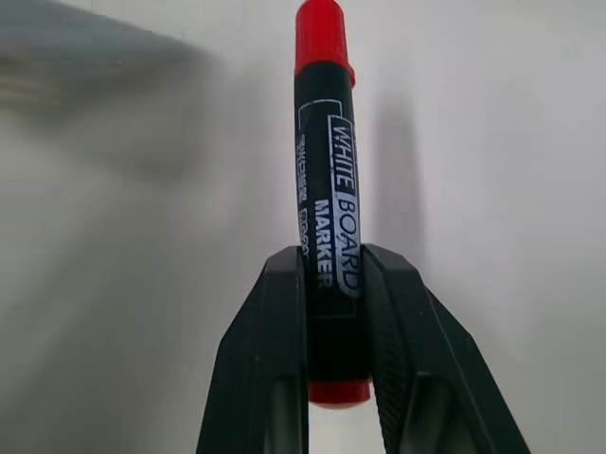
How far does the camera sit from the surface at [335, 225]? Round it.
0.09 m
How far does the camera sit from the surface at [363, 301]? Round it.
0.08 m
How far does the camera sit from the surface at [349, 324]? Round it.
0.08 m
How far does the camera sit from the surface at [391, 282]? Round it.
0.07 m
How far does the camera sit from the surface at [334, 406]? Round it.
0.08 m
